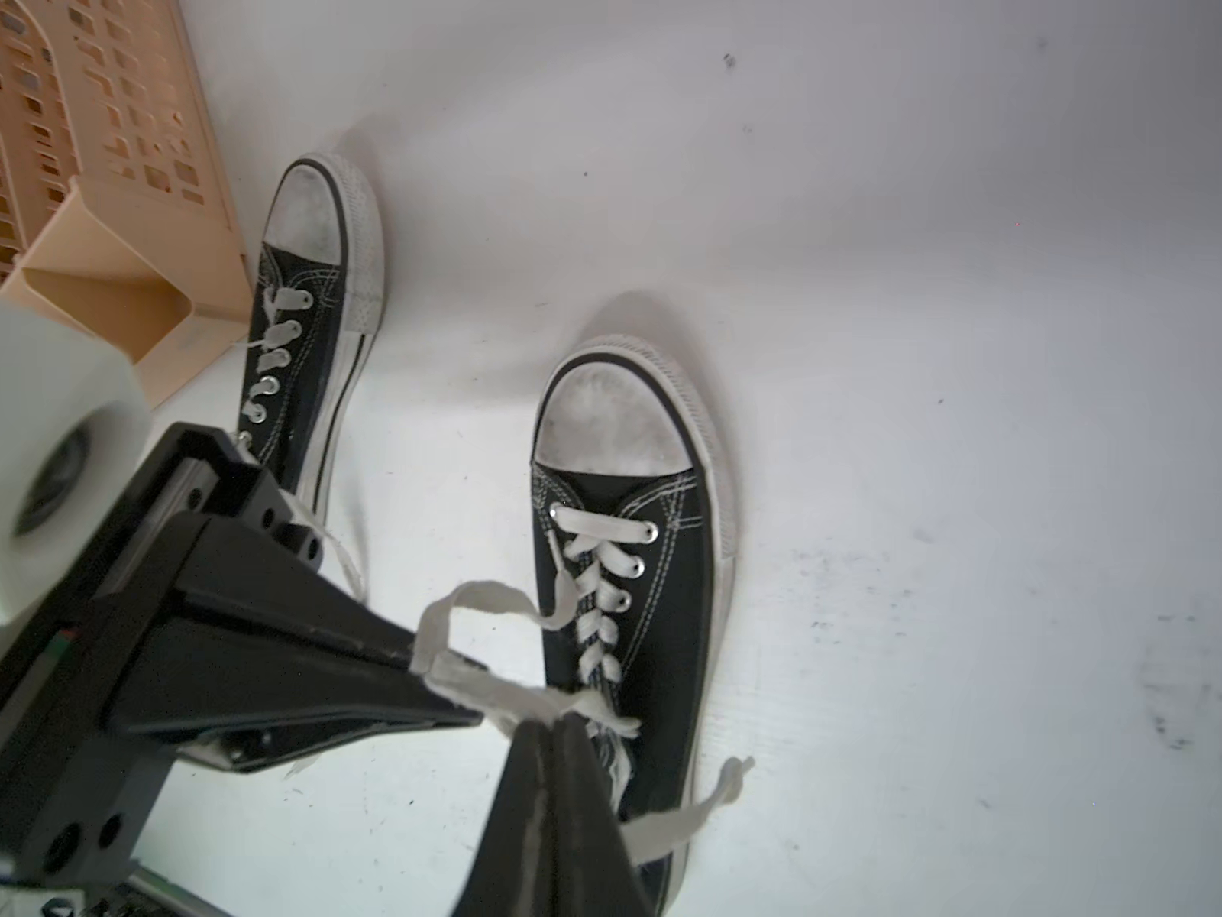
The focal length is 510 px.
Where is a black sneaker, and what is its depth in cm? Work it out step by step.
Location: (628, 472)
Opposite edges: (539, 584), (732, 571)
Size in the image = √((732 - 539)² + (584 - 571)²) = 193 px
Physical size ≈ 8.3 cm
Distance from the camera = focal length · physical size / size in the image = 510 · 8.3 / 193 = 21.9 cm
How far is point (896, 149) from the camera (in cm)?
19.7
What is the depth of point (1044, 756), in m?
0.187
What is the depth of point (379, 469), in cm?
31.8
